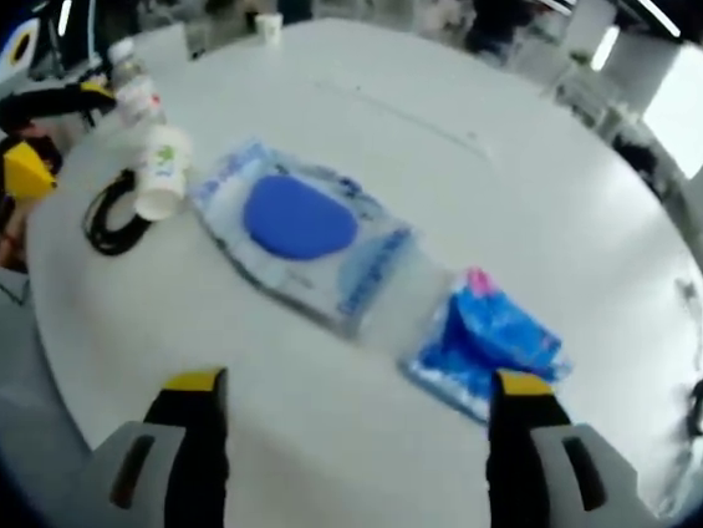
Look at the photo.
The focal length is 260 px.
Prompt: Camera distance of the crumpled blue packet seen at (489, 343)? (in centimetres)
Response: I'd say 16.8 cm.

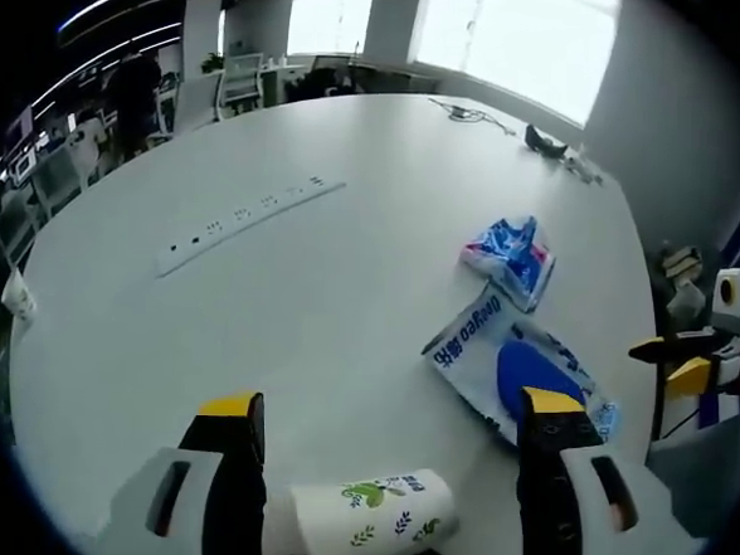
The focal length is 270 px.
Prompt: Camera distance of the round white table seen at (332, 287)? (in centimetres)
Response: I'd say 25.7 cm.

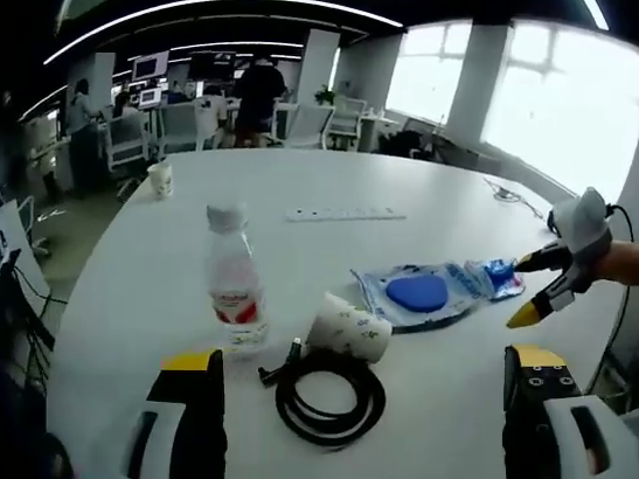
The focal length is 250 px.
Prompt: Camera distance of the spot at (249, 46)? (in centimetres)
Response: I'd say 446.5 cm.

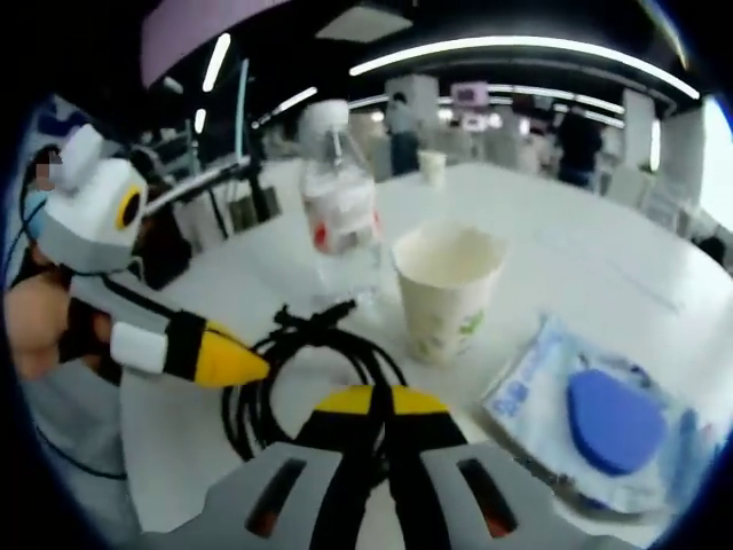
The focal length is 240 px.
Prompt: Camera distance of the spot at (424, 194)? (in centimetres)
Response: I'd say 52.8 cm.

